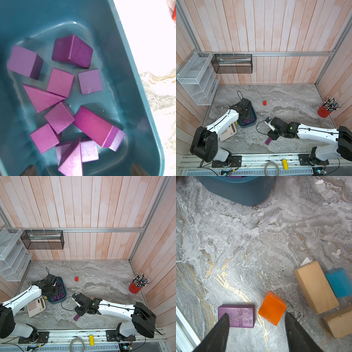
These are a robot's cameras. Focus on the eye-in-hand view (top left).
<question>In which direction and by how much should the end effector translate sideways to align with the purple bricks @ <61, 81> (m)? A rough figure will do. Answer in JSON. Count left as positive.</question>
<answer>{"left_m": 0.03}</answer>
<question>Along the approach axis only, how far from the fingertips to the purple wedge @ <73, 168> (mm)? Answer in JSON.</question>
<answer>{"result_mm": 32}</answer>
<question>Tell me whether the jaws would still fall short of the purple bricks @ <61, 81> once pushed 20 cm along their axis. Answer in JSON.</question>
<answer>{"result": false}</answer>
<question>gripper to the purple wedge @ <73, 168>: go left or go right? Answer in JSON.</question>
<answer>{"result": "left"}</answer>
